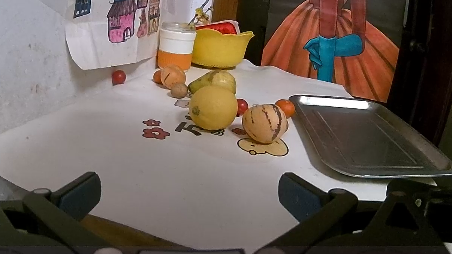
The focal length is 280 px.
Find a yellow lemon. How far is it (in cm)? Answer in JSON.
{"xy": [213, 105], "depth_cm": 31.6}
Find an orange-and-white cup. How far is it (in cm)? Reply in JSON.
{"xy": [177, 39], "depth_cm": 59.5}
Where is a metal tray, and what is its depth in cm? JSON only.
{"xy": [358, 137], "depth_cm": 35.1}
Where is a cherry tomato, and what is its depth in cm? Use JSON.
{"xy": [119, 76], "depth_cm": 46.1}
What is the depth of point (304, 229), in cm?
6.7
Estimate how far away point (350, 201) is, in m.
0.080
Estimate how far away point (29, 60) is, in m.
0.273
